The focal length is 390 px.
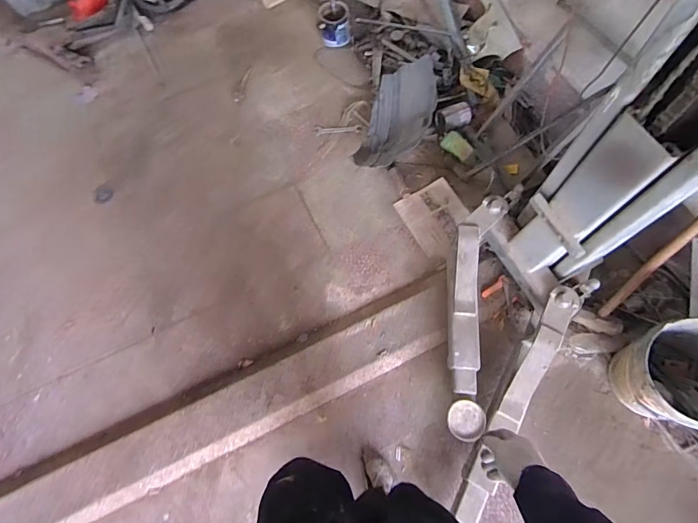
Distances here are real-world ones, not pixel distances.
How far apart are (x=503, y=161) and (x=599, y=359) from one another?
0.906 meters

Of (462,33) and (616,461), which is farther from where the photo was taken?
(462,33)

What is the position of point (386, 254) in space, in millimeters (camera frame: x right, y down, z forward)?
(160, -31, 1691)

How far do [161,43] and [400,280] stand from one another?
74.59 inches

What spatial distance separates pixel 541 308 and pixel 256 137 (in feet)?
4.884

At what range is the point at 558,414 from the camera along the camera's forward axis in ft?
4.601

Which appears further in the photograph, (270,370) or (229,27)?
(229,27)

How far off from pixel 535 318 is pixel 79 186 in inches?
83.52

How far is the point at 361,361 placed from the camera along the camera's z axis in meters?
1.512

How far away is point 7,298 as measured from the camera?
1733 millimetres

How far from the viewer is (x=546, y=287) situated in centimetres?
140.8

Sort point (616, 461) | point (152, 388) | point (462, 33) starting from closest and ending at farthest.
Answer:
point (616, 461)
point (152, 388)
point (462, 33)

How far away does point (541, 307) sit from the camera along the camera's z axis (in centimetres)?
142.1

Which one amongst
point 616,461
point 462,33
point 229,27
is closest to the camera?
point 616,461

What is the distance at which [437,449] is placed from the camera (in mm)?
1429

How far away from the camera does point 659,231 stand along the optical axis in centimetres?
139.1

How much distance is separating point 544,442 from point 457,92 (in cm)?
152.8

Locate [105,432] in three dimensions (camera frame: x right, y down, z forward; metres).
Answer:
(-0.934, 0.656, 1.514)

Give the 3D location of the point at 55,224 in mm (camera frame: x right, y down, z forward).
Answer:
(-1366, -172, 1838)

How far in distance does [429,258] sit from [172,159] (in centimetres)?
134.8

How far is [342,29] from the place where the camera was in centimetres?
206.7

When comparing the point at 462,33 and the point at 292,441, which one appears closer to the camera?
the point at 292,441

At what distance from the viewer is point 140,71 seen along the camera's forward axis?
84.69 inches
